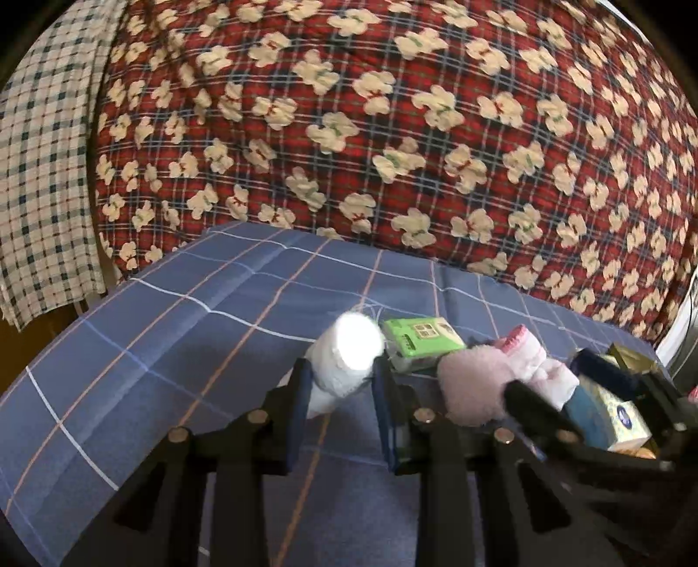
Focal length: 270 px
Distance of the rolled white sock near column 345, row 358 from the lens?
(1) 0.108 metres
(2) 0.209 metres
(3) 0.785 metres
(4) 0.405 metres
(1) 0.108 metres

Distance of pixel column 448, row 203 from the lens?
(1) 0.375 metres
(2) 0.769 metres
(1) 0.375 metres

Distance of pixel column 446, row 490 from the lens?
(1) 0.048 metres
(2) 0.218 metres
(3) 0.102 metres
(1) 0.048 metres

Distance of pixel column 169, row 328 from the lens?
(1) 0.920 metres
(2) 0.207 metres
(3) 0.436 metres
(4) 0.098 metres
(2) 0.207 metres

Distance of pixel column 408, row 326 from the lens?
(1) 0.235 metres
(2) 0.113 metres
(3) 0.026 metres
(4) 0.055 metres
(1) 0.235 metres

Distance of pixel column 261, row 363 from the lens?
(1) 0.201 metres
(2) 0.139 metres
(1) 0.201 metres

